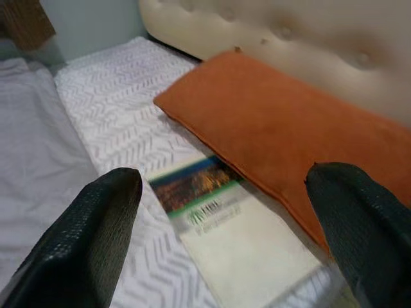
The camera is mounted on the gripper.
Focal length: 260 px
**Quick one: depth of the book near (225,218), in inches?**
Somewhere near 16.5 in.

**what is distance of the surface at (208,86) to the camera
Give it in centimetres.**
Close to 51.9 cm.

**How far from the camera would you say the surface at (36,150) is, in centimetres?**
It's roughly 53.3 cm from the lens.

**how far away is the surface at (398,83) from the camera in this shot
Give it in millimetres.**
The depth is 393 mm.

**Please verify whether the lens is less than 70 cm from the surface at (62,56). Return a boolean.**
false

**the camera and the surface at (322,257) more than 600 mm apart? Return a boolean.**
false

